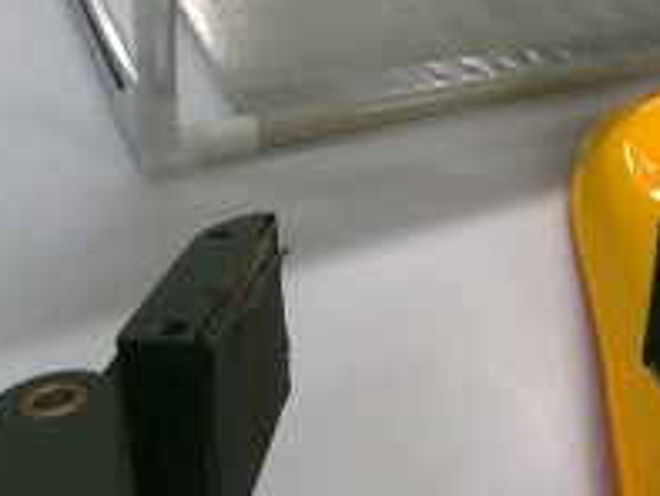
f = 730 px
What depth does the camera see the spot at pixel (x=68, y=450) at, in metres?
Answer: Its depth is about 0.068 metres.
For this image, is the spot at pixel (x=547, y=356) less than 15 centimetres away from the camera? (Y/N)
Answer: N
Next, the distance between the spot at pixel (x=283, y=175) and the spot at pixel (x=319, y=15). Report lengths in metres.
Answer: 0.084 metres or so.
